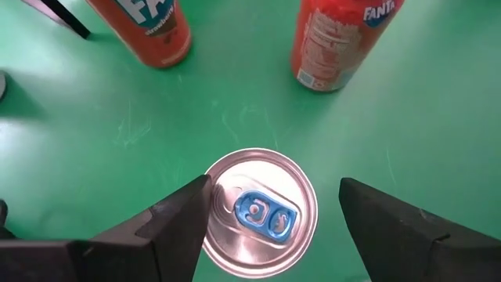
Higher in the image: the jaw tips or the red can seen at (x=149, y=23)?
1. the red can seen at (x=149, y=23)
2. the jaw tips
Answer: 1
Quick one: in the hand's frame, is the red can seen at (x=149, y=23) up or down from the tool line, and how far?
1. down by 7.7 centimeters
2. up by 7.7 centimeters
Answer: 2
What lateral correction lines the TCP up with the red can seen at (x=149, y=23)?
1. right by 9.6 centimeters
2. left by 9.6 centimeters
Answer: 2
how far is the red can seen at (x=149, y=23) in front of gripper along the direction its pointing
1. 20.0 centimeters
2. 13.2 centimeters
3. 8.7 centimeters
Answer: 2
